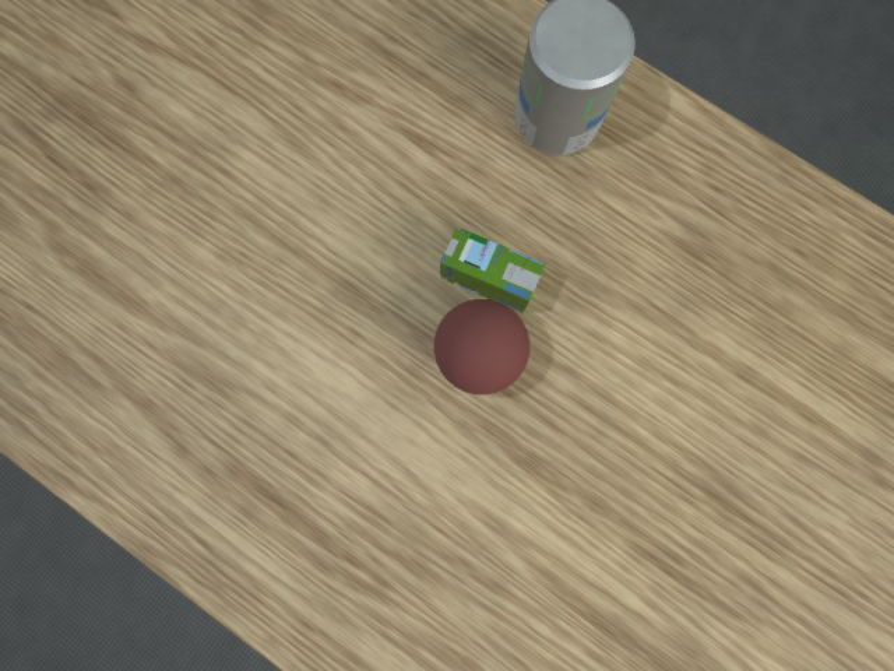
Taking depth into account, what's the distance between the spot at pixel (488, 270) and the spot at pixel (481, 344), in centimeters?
7 centimeters
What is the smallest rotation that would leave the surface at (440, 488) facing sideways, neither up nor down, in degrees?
90°
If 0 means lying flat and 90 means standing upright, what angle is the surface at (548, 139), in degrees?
90°
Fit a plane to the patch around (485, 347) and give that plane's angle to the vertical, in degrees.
80°
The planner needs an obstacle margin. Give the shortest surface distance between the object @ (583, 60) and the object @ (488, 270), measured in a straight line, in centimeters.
10 centimeters
